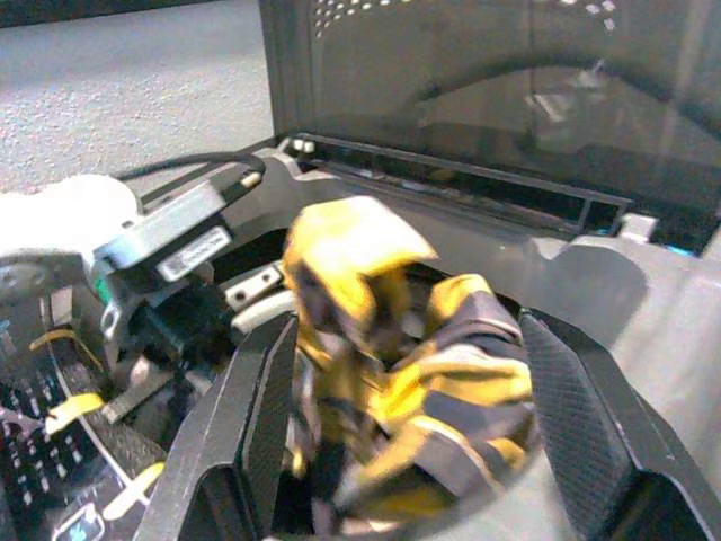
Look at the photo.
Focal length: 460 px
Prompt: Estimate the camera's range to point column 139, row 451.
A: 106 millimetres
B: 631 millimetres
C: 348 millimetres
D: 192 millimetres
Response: D

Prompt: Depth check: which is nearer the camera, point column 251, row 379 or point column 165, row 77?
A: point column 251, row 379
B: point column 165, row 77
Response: A

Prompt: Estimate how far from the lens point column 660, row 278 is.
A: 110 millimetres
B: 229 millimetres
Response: B

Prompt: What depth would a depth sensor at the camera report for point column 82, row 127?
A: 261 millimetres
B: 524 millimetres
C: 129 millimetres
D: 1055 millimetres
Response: B

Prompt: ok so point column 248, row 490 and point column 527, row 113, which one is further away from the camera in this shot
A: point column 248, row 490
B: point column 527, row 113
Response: B

